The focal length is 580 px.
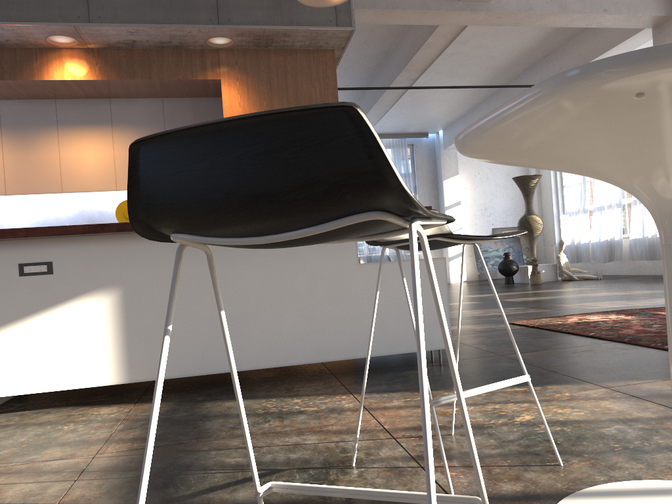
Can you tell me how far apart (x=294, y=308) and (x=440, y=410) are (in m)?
1.15

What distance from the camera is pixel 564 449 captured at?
6.24 feet

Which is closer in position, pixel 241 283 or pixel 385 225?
pixel 385 225

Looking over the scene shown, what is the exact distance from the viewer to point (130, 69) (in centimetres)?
515

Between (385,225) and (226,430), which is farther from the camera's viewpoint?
(226,430)

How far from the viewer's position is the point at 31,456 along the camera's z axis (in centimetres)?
226

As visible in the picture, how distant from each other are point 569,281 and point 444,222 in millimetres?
11594

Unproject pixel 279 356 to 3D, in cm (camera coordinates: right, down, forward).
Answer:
(-46, 52, 329)

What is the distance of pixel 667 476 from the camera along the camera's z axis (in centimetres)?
162

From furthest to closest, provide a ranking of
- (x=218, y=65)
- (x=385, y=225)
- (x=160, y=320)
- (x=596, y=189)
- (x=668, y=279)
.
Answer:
(x=596, y=189) > (x=218, y=65) > (x=160, y=320) > (x=668, y=279) > (x=385, y=225)

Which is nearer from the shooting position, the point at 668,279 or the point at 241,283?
the point at 668,279

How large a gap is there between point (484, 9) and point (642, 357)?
181 inches

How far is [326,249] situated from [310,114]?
273cm

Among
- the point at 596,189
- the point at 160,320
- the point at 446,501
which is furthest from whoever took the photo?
the point at 596,189

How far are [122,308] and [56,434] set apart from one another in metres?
0.76

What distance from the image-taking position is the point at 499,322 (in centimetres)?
559

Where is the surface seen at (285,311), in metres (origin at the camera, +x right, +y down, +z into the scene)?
(-0.43, 0.27, 3.30)

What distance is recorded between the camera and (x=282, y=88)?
17.8ft

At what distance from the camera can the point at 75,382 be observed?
3.07m

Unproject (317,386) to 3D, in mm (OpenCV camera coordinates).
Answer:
(-238, 671, 3192)

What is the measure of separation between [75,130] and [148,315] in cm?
327

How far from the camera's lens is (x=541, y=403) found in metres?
2.49

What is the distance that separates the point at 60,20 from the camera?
15.0 feet
